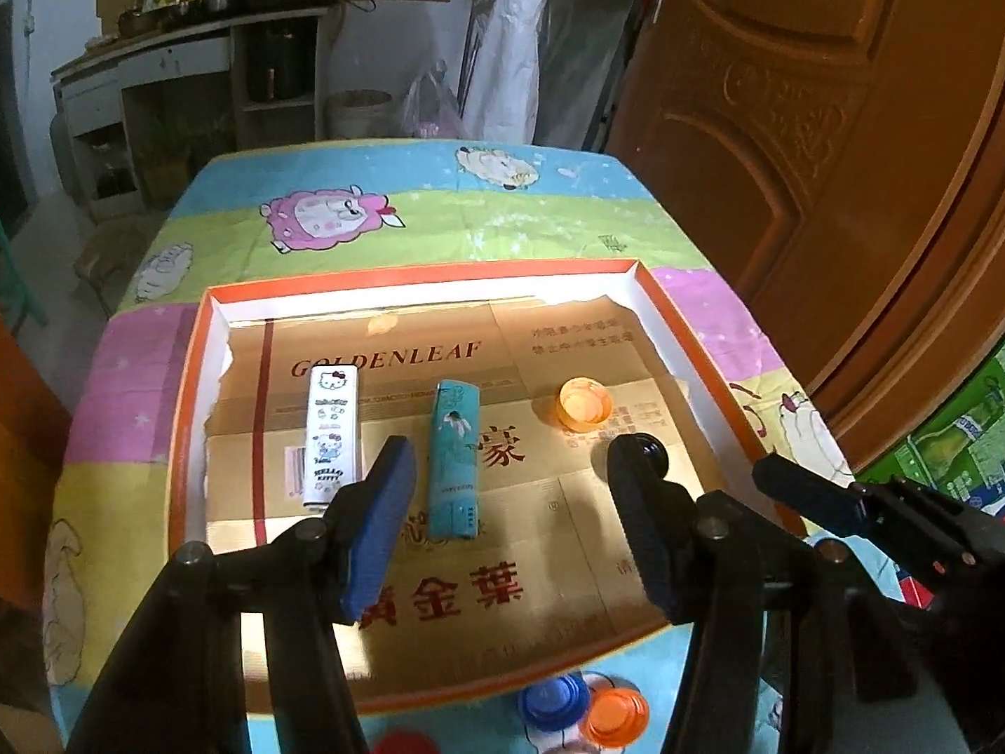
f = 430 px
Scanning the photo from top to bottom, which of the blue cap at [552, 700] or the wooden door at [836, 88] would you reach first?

the wooden door

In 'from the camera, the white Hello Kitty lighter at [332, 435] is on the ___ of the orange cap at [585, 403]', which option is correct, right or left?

left

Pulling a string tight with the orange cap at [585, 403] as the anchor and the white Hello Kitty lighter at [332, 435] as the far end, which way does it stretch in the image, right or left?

left

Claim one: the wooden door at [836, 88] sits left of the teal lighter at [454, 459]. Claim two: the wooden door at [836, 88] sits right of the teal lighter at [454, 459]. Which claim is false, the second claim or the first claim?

the first claim

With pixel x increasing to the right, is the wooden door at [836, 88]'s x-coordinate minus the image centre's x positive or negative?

positive

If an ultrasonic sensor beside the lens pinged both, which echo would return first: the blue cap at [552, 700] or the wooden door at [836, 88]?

the blue cap

